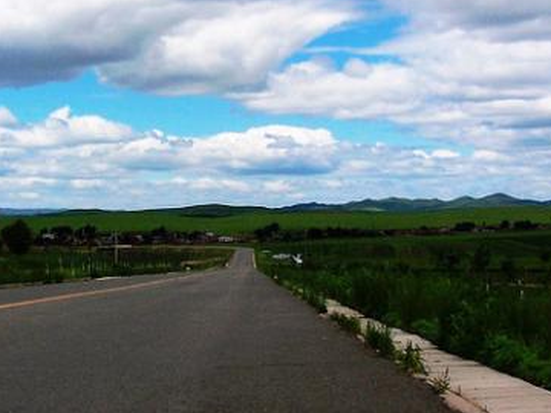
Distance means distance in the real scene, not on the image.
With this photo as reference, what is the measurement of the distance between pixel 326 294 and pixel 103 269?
149 feet

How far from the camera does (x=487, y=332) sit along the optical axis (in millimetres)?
15890

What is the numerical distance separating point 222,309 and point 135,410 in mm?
18271

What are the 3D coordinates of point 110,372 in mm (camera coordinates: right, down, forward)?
(-2053, 2070, 12884)

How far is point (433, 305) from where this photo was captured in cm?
2079

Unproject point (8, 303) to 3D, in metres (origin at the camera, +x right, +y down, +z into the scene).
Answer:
(-7.64, 2.79, 29.28)

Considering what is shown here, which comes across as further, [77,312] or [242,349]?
[77,312]

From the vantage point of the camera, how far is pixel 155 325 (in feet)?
70.3

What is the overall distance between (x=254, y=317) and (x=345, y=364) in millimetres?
10756

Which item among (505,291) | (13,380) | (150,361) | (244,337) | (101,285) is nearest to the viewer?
(13,380)

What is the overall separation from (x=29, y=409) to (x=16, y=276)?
47725 mm

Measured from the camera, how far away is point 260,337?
19.0 m

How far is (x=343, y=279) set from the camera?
40505 mm

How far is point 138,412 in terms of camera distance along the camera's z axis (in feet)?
32.1

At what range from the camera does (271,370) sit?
13.5 meters

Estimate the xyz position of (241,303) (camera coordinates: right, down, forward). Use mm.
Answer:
(-1068, 2966, 31806)

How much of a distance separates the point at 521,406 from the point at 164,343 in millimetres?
8087

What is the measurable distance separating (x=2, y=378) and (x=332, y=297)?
22.8 m

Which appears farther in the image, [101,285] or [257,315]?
[101,285]

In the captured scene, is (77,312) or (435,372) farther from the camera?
(77,312)

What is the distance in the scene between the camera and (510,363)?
13.5m

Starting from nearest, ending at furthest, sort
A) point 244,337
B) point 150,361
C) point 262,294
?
1. point 150,361
2. point 244,337
3. point 262,294

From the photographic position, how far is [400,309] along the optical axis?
22.2m
